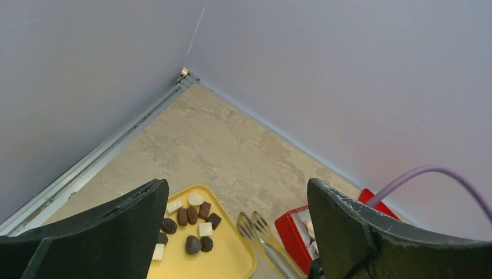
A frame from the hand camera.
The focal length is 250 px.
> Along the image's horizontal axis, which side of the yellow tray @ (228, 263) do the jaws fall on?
Right.
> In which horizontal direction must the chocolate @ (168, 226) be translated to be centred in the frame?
Right.
